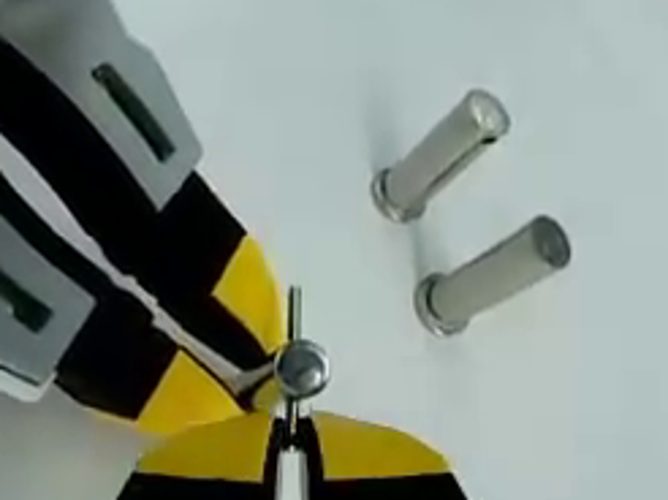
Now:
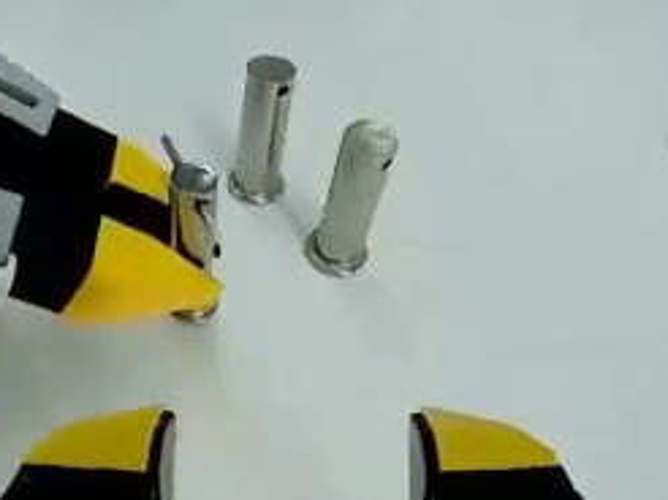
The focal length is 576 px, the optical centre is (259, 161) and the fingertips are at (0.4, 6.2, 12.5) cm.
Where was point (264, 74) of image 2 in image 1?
[480, 115]
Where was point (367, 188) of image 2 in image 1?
[520, 275]
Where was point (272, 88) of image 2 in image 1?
[480, 132]
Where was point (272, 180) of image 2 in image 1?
[419, 204]
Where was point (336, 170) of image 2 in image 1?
[500, 246]
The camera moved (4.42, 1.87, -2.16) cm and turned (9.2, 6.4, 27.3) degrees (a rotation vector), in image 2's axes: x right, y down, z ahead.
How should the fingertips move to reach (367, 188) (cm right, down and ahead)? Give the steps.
In image 1: (520, 275)
Lens distortion: too large to triangulate
Depth by eye ≈ 20.1 cm
Right of the camera = (x - centre x) × depth / focal length = (367 - 259) × 20.1 / 576 = 3.8 cm
Down from the camera = (y - centre y) × depth / focal length = (188 - 161) × 20.1 / 576 = 0.9 cm
Offset = (right, down, depth) - fingertips = (3.8, 0.9, 20.1) - (0.4, 6.2, 12.5) = (3.4, -5.3, 7.6) cm
Between the fingers? no
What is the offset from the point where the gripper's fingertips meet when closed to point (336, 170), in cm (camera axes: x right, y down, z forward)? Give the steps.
In image 1: (500, 246)
Lens distortion: too large to triangulate
Depth by eye ≈ 20.8 cm
Right of the camera = (x - centre x) × depth / focal length = (336 - 259) × 20.8 / 576 = 2.8 cm
Down from the camera = (y - centre y) × depth / focal length = (170 - 161) × 20.8 / 576 = 0.3 cm
Offset = (right, down, depth) - fingertips = (2.8, 0.3, 20.8) - (0.4, 6.2, 12.5) = (2.4, -5.9, 8.3) cm
Between the fingers? no
